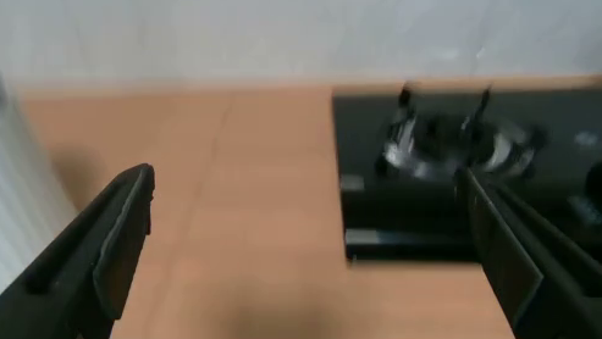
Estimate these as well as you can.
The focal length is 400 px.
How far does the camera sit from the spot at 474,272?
42.7 cm
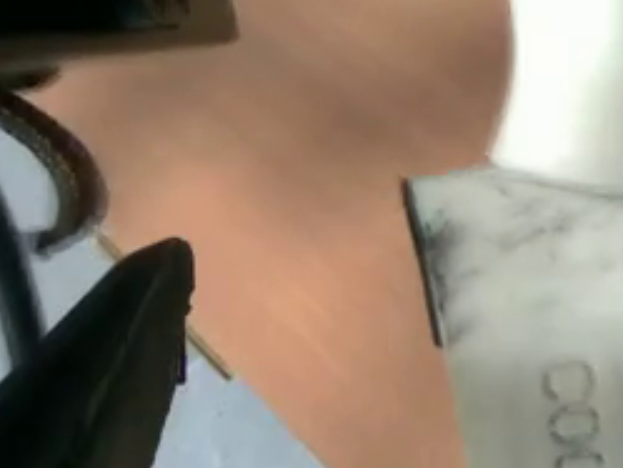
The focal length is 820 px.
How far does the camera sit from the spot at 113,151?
66.5 cm
